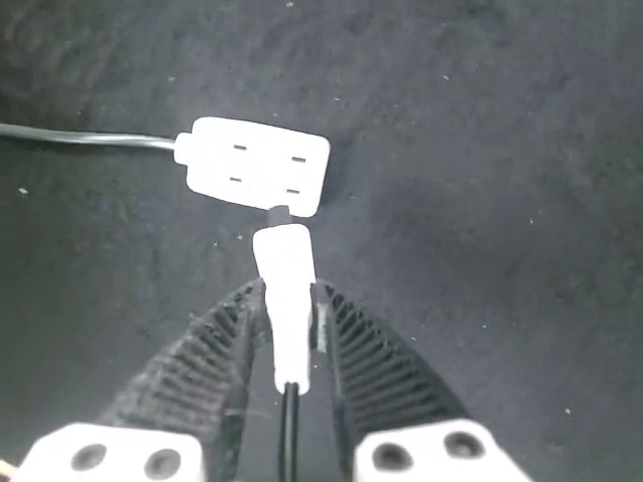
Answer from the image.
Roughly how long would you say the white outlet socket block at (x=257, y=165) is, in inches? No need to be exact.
2 inches end to end.
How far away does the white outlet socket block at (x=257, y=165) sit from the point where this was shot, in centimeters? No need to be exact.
17 centimeters.
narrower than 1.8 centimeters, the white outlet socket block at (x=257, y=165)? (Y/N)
N
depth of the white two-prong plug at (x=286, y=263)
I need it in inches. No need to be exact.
About 5 inches.
